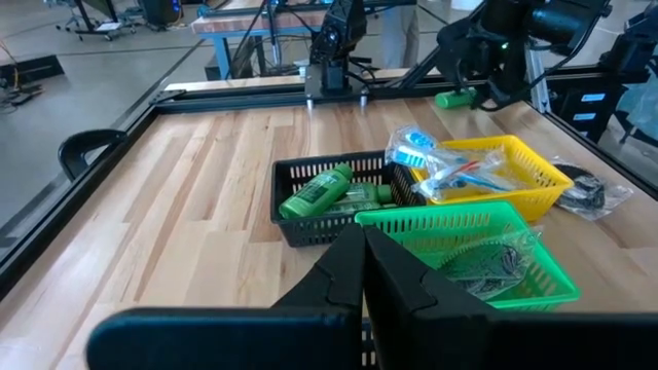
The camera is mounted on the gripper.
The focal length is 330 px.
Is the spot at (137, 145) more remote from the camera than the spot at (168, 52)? nope
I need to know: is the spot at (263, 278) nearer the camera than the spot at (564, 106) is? yep
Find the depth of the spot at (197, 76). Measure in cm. 339.4 cm
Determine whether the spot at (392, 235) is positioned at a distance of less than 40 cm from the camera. yep
